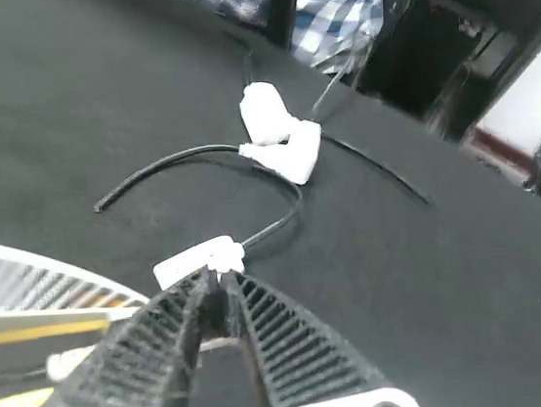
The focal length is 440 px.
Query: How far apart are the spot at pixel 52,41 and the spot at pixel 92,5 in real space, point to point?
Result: My estimate is 0.065 m.
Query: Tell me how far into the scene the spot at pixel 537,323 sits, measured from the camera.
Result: It's about 0.343 m away.
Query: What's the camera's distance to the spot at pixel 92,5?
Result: Roughly 0.406 m.
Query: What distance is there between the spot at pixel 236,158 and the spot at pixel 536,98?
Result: Close to 1.427 m.
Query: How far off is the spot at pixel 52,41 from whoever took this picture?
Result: I'd estimate 0.365 m.
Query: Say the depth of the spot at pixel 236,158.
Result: That's 0.349 m.
